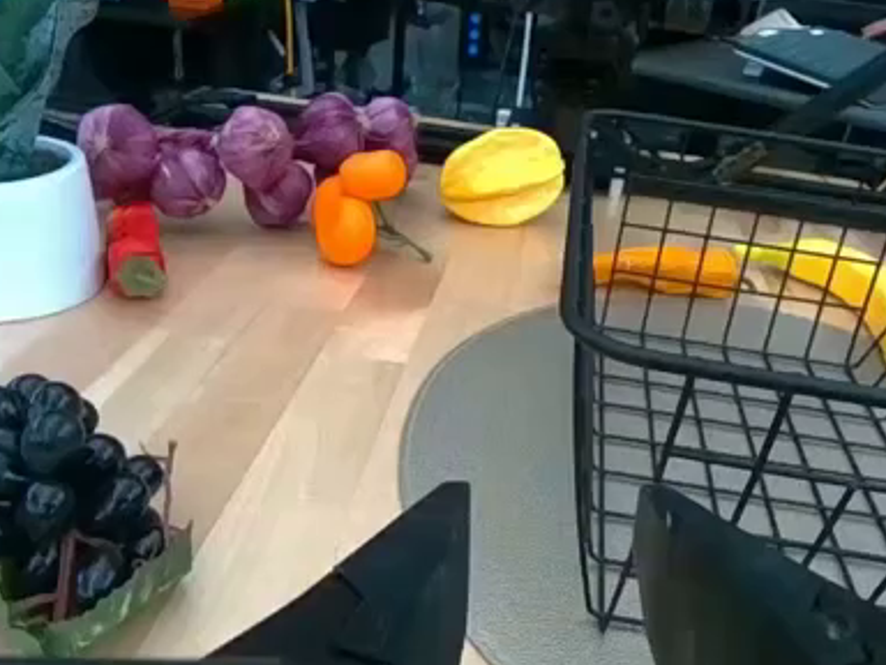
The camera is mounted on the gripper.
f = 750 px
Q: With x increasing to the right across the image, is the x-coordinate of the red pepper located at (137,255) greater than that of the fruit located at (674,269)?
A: no
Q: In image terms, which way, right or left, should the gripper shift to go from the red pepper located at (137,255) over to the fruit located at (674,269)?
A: right
